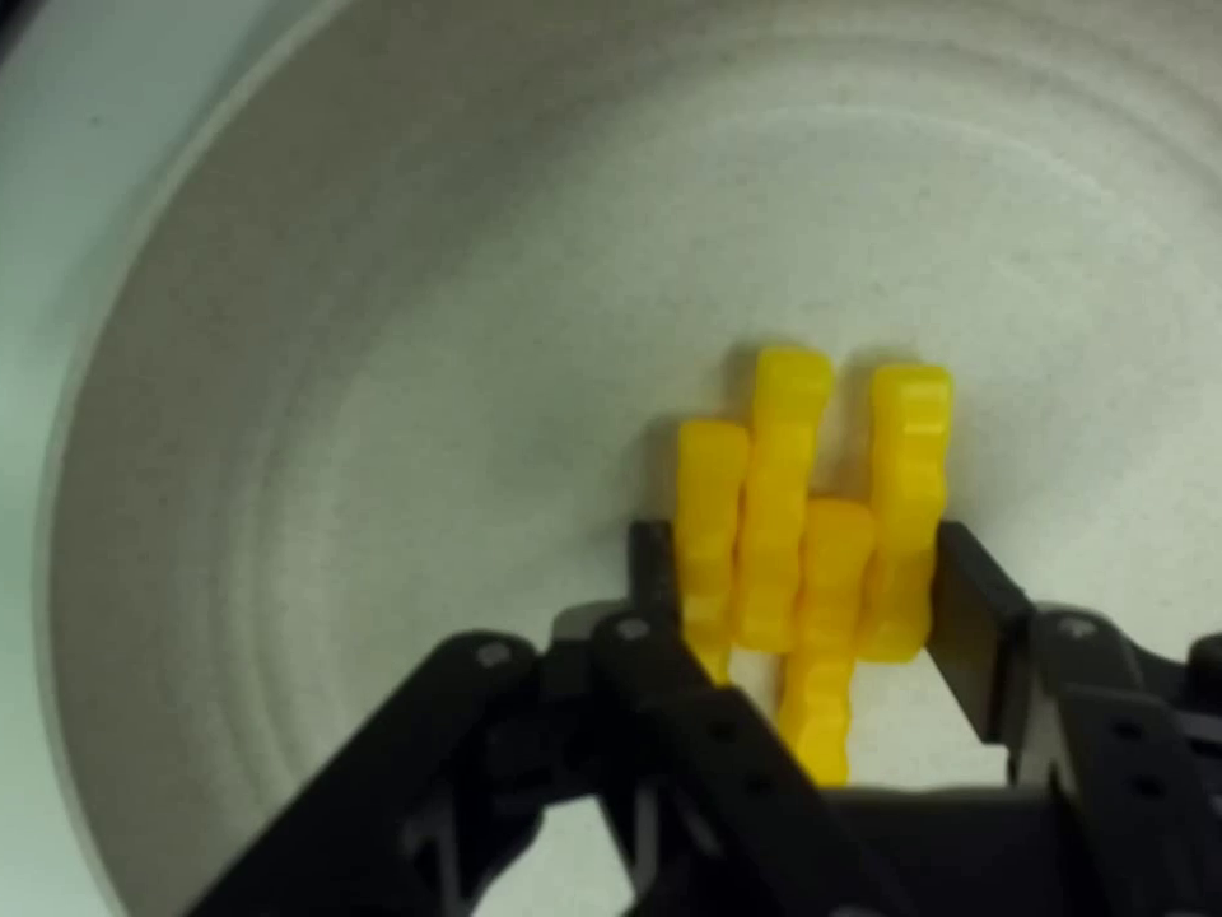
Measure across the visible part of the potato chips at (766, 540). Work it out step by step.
Physical size ≈ 5.3 cm
Edge pixels: (749, 649), (798, 348)
Size in pixels = sqrt((798 - 749)^2 + (649 - 348)^2) = 305 px
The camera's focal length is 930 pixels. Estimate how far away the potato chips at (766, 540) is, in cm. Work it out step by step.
Distance from the camera = focal length * physical size / size in pixels = 930 * 5.3 / 305 = 16.2 cm
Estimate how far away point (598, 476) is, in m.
0.169
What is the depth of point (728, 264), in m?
0.159
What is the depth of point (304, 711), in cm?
17.8
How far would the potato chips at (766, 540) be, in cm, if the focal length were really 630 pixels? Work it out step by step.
Distance from the camera = focal length * physical size / size in pixels = 630 * 5.3 / 305 = 10.9 cm
